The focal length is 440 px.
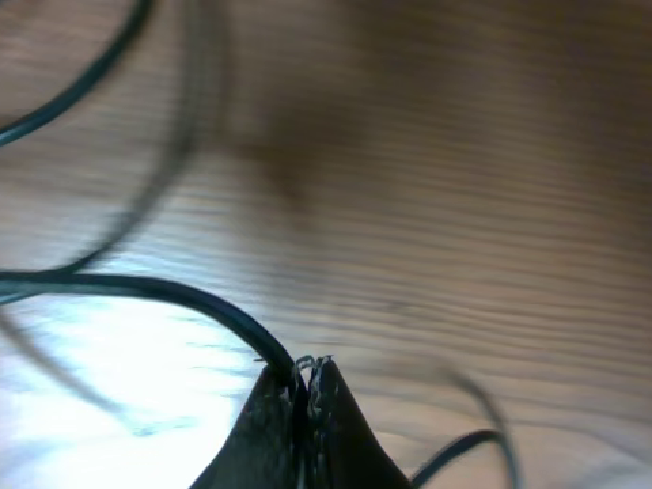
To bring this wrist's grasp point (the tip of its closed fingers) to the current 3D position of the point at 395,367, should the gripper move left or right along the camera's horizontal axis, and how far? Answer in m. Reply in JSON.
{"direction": "right", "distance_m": 0.035}

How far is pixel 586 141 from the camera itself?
17.6cm

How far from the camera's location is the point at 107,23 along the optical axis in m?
0.138

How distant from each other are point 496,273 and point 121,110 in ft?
0.494

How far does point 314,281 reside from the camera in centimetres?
16.5

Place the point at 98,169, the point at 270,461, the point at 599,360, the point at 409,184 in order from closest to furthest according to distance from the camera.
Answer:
the point at 270,461
the point at 98,169
the point at 409,184
the point at 599,360

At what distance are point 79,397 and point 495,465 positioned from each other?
17.0 centimetres

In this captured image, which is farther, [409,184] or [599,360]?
[599,360]

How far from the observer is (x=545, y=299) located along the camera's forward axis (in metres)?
0.184

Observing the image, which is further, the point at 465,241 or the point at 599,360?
the point at 599,360

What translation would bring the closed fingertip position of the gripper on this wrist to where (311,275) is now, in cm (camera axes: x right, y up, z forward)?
(0.2, 2.3, 6.9)

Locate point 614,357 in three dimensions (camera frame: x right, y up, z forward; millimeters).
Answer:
(121, -48, 195)

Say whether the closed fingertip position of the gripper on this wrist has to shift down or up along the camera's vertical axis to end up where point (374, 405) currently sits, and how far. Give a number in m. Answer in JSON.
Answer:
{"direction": "down", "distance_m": 0.029}

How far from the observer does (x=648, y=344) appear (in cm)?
19.7

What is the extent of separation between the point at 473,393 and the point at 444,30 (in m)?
0.140

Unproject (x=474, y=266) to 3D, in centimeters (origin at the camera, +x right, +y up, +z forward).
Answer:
(5.7, -0.9, 17.6)

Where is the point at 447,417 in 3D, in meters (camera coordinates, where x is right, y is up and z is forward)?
(0.049, -0.071, 0.184)

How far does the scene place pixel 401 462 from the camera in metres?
0.183

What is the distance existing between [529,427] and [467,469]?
3.1cm

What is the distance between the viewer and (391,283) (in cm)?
17.0

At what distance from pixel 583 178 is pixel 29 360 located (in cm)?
21.9

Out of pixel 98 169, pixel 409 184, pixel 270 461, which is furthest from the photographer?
pixel 409 184

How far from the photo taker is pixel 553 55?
0.168 metres

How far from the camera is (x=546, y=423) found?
0.194 meters

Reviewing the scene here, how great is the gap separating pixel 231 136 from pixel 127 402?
10.5 centimetres

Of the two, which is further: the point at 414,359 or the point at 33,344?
the point at 414,359

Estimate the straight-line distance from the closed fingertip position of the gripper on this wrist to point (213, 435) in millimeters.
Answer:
89
